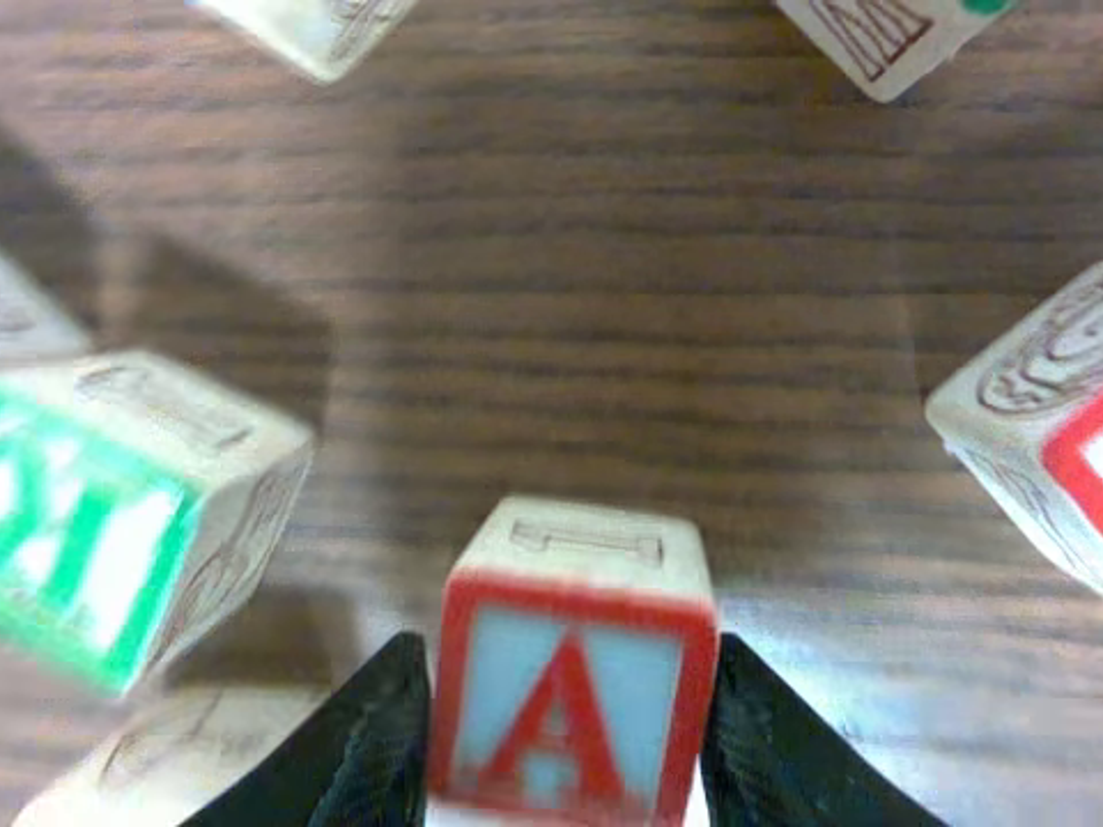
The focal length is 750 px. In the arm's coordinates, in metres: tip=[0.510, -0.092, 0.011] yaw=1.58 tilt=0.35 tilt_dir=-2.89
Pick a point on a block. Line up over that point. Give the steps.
Block: at (580, 598)
Going straight down, the gripper lands at: (549, 677)
Error right in the picture ≈ 0.005 m
Error up in the picture ≈ 0.017 m
Picture right, in the arm's axes = (cos(yaw), sin(yaw)) = (cos(1.58), sin(1.58)) = (-0.009, 1.000)
Picture up, in the arm's axes = (-sin(yaw), cos(yaw)) = (-1.000, -0.009)
Move = error right * picture right + error up * picture up = 0.005 * (-0.009, 1.000) + 0.017 * (-1.000, -0.009) = (-0.017, 0.005) m
Target = tip + move = (0.510, -0.092) + (-0.017, 0.005) = (0.493, -0.087) m
Distance to move = sqrt((-0.017)^2 + 0.005^2) = 0.018 m
Lined up before the move (within 0.02 m)? 0.018 < 0.02, so yes
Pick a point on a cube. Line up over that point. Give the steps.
Cube: at (125, 478)
Going straight down, the gripper lands at: (549, 677)
Error right in the picture ≈ -0.046 m
Error up in the picture ≈ 0.027 m
Picture right, in the arm's axes = (cos(yaw), sin(yaw)) = (cos(1.58), sin(1.58)) = (-0.009, 1.000)
Picture up, in the arm's axes = (-sin(yaw), cos(yaw)) = (-1.000, -0.009)
Move = error right * picture right + error up * picture up = -0.046 * (-0.009, 1.000) + 0.027 * (-1.000, -0.009) = (-0.027, -0.046) m
Target = tip + move = (0.510, -0.092) + (-0.027, -0.046) = (0.483, -0.138) m
Distance to move = sqrt((-0.027)^2 + (-0.046)^2) = 0.053 m
Lined up before the move (within 0.02 m)? 0.053 >= 0.02, so no
